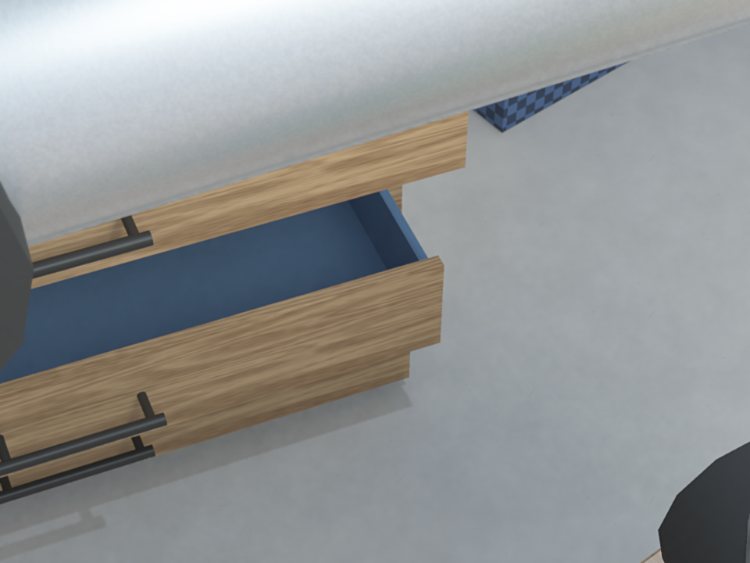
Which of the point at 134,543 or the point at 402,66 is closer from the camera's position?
the point at 402,66

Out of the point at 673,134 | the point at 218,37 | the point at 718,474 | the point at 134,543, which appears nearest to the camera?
the point at 218,37

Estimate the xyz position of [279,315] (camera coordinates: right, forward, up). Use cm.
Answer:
(-7.6, 143.0, -2.7)

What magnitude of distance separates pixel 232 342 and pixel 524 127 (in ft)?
1.947

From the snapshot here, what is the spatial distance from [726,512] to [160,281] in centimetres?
96.7

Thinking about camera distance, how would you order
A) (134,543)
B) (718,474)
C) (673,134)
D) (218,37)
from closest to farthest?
(218,37), (718,474), (134,543), (673,134)

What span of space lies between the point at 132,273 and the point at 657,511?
50.5 centimetres

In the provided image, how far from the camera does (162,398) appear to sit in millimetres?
1446

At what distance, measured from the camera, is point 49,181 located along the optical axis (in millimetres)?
368

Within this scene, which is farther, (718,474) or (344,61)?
(718,474)

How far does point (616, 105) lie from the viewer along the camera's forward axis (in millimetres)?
1940

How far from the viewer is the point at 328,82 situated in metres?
0.371

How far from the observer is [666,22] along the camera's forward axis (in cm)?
38.7

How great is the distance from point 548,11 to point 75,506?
1.265 m

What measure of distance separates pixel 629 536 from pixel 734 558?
0.909m

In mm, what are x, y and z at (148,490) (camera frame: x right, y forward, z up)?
(-200, 1589, -184)

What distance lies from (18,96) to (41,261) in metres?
0.864

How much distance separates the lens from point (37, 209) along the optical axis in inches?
14.73

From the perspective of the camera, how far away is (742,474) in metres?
0.673

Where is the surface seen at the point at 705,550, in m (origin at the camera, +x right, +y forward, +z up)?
(0.123, 0.673, -0.100)

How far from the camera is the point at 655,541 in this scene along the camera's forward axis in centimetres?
155.6

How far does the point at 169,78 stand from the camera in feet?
1.186

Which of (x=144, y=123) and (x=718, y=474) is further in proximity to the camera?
(x=718, y=474)
